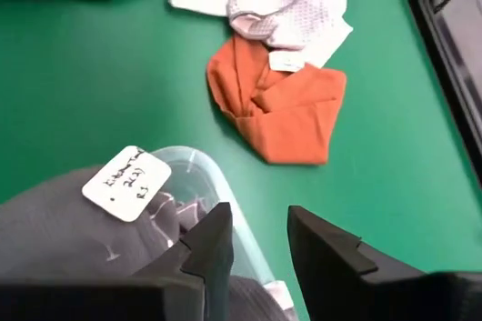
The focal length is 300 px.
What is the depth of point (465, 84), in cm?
48.9
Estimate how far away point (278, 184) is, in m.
0.378
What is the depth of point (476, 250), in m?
0.412
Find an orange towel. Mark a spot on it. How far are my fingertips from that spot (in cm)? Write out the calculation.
Where the fingertips would meet: at (264, 217), depth: about 10.9 cm
Orange towel: at (280, 105), depth: about 38.2 cm
Forward = object depth - fingertip depth = 38.2 - 10.9 = 27.3 cm
Right of the fingertips: about 4.7 cm
Down from the fingertips: about -9.8 cm
Straight-line distance = sqrt(forward^2 + right^2 + down^2) = sqrt(27.3^2 + 4.7^2 + (-9.8)^2) = 29.4 cm
